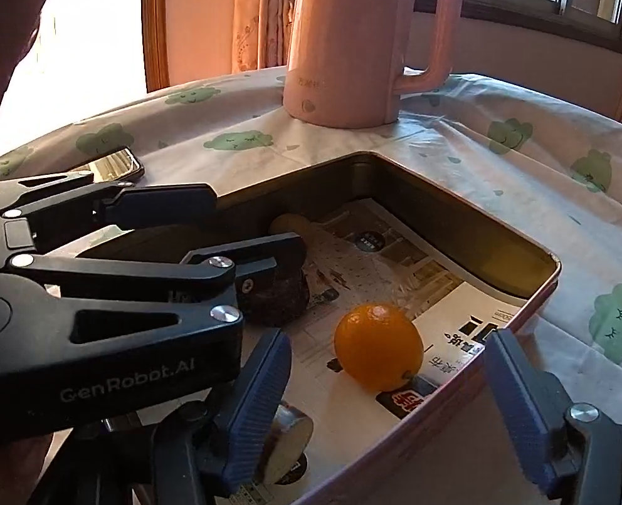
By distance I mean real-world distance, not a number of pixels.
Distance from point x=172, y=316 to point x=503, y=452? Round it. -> About 14 centimetres.
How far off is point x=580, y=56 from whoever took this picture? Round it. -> About 131 centimetres.
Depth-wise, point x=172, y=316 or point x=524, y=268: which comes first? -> Point x=172, y=316.
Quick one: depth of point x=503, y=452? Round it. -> About 13 centimetres.
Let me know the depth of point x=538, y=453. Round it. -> About 6 centimetres.
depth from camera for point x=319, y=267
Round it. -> About 23 centimetres.
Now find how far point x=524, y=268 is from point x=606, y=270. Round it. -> About 10 centimetres.
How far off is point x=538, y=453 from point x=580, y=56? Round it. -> About 198 centimetres.
